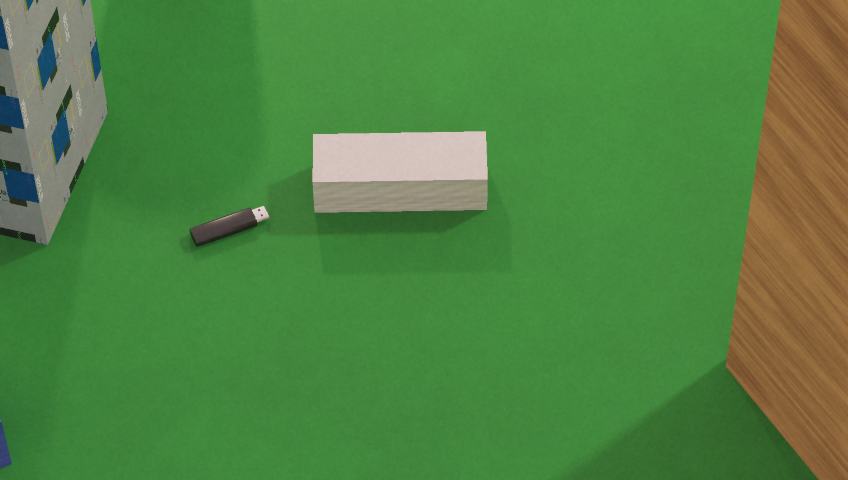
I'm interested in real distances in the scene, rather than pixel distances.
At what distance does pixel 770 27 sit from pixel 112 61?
351 mm

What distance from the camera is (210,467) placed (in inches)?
48.47

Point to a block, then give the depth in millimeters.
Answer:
[400, 172], 1307 millimeters

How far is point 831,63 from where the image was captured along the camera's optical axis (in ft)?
3.42

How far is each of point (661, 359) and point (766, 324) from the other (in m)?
0.08

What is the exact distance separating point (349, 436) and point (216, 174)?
17.5 centimetres

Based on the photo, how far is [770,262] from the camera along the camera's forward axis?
1170mm

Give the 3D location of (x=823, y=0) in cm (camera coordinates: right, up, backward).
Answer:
(15.7, 9.4, -102.6)

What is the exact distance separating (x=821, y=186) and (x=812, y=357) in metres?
0.11

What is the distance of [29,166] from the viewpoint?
4.138 ft

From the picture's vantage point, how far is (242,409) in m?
1.25

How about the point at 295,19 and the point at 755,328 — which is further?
the point at 295,19

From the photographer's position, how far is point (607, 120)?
1.36 metres

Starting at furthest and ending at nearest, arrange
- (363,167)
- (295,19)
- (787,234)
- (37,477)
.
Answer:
1. (295,19)
2. (363,167)
3. (37,477)
4. (787,234)

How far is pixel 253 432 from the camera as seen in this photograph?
1243mm

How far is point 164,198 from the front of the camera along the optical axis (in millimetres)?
1329

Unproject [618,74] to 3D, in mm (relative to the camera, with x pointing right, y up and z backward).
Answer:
(102, 87, -1378)

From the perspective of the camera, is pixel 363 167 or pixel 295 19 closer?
pixel 363 167
